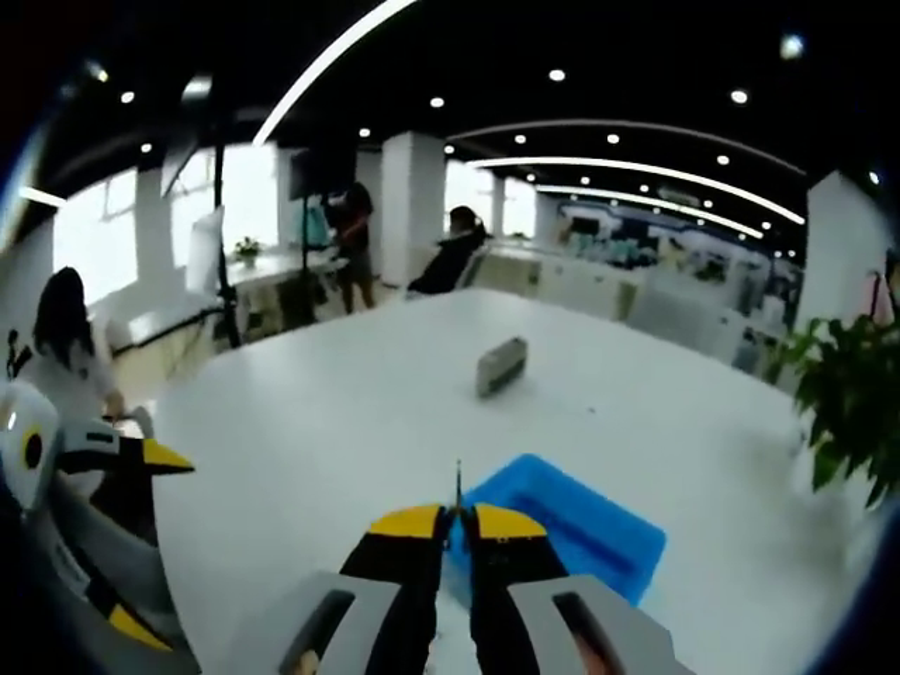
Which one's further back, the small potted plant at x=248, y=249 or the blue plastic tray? The small potted plant
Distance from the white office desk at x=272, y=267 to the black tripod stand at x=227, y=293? 1736 millimeters
